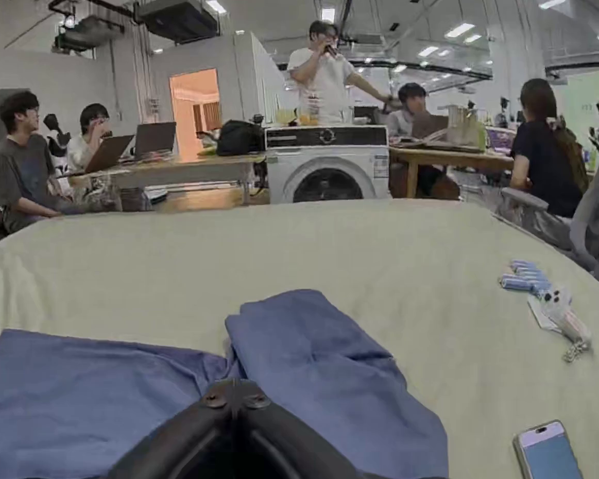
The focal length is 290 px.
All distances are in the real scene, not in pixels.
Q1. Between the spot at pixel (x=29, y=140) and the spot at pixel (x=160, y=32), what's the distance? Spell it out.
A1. Four hundred seventy-one centimetres

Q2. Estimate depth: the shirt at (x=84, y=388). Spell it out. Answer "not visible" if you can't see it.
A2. Twenty-five centimetres

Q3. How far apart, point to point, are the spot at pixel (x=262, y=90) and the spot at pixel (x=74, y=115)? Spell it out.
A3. Three hundred ninety-eight centimetres

